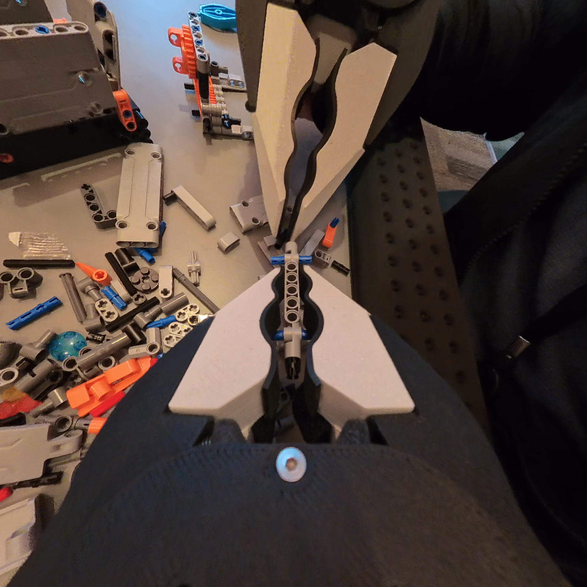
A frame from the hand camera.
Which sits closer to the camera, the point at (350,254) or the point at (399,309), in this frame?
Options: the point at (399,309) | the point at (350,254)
the point at (399,309)
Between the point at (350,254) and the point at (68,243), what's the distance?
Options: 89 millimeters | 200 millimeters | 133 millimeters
200 millimeters
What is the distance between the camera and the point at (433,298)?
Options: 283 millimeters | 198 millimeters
198 millimeters
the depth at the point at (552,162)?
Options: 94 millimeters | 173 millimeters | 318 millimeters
173 millimeters
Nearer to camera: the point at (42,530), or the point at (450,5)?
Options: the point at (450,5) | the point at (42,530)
the point at (42,530)
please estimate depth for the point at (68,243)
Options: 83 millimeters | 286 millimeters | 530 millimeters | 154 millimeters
154 millimeters
